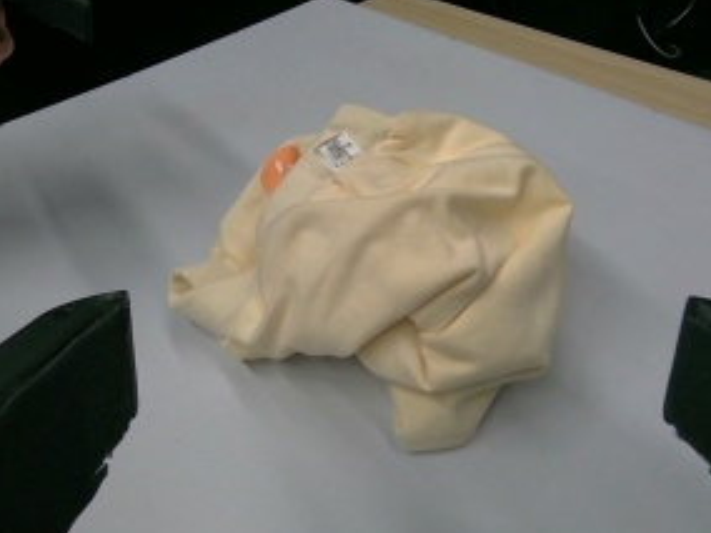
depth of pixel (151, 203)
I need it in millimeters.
Depth: 380 mm.

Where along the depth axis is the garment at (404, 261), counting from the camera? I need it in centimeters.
Close to 20.6 cm.

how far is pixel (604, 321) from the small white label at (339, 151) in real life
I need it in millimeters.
Roughly 150 mm.

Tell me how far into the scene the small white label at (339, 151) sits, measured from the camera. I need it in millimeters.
The depth is 251 mm.

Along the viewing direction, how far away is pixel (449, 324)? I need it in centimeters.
Roughly 20.8 cm.

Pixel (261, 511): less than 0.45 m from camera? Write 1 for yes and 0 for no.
1

